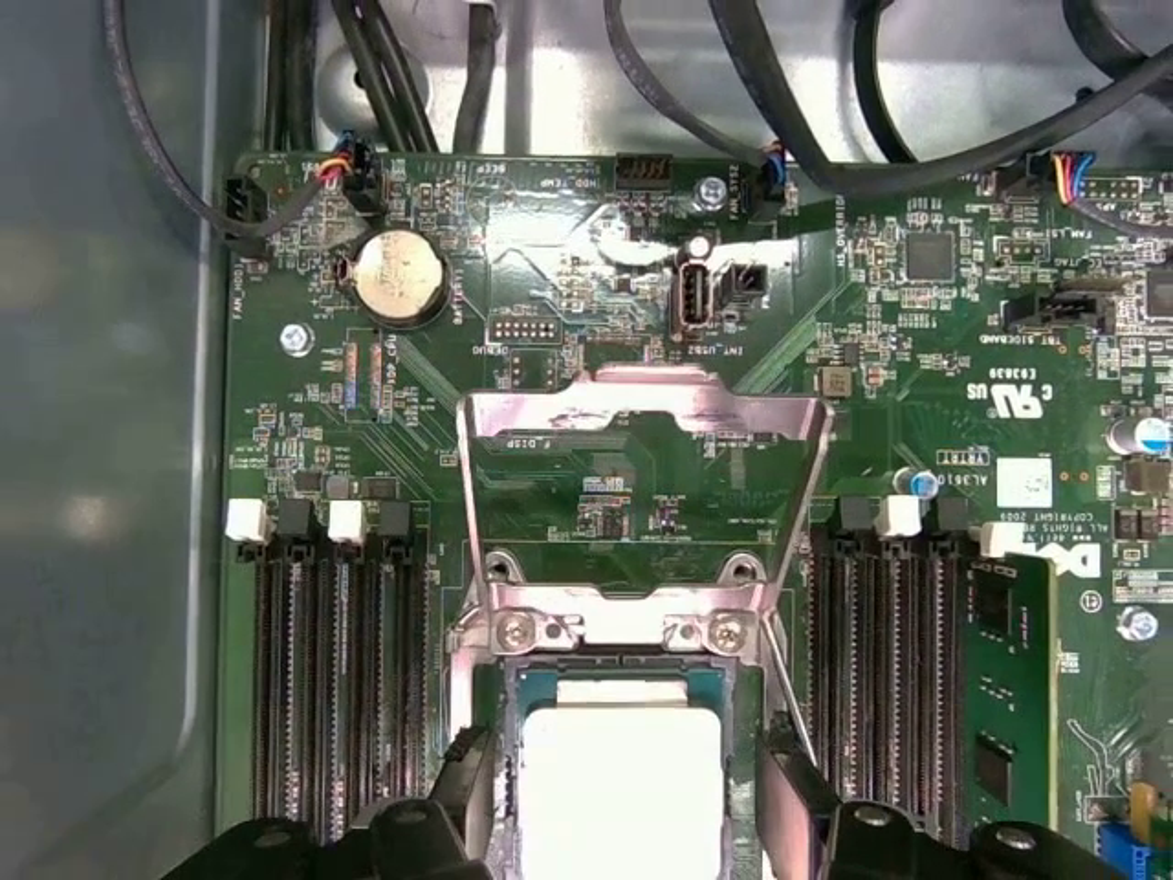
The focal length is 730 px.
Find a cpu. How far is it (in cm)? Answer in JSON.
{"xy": [622, 772], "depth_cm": 15.7}
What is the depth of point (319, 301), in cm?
16.7
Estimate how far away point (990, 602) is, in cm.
15.1
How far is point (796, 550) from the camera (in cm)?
16.7
